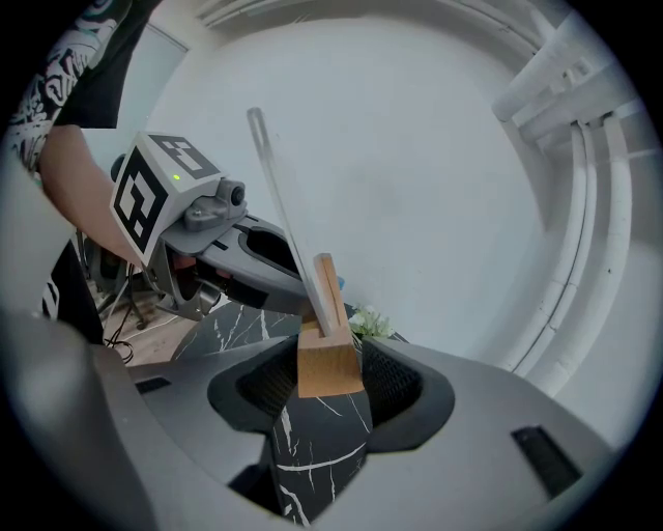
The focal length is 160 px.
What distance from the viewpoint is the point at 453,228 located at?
0.564 m

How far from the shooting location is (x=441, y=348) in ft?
2.100

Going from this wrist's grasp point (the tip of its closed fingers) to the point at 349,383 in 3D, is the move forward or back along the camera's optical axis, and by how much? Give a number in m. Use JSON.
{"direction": "back", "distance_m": 0.019}

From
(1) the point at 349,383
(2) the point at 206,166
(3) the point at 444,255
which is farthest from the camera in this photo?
(3) the point at 444,255

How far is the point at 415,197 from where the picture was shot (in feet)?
1.894

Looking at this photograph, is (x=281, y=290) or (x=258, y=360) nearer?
(x=258, y=360)

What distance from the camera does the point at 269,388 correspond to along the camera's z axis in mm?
63

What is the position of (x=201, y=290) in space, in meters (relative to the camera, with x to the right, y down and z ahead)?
(-0.118, 0.026, 0.116)

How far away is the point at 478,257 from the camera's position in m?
0.552

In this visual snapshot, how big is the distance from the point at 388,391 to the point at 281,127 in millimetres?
978

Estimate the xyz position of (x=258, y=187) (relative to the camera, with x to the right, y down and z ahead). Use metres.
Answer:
(-0.367, -0.375, 0.694)

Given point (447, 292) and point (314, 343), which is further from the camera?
point (447, 292)

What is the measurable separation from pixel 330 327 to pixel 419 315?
710 millimetres

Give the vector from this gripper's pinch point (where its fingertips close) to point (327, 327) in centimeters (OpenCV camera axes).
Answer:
(0.4, -1.1, -0.9)

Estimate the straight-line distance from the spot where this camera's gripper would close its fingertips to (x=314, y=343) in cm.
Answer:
1.7

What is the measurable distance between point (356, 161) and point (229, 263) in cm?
68.5

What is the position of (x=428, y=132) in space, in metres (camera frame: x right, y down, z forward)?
(0.422, -0.572, 0.502)

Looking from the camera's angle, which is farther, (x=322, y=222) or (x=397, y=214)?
(x=322, y=222)

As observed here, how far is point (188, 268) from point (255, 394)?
0.107 metres

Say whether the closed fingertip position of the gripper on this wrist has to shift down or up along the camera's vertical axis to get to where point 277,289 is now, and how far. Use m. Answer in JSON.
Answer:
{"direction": "up", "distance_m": 0.034}

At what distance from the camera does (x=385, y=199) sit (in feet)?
1.983

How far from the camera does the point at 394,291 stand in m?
0.662

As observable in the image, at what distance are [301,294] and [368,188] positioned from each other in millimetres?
624

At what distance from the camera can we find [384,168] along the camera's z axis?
0.579 metres

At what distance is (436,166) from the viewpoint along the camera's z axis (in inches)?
20.88

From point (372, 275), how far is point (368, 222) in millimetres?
229

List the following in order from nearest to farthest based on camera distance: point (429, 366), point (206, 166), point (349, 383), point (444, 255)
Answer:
point (429, 366), point (349, 383), point (206, 166), point (444, 255)
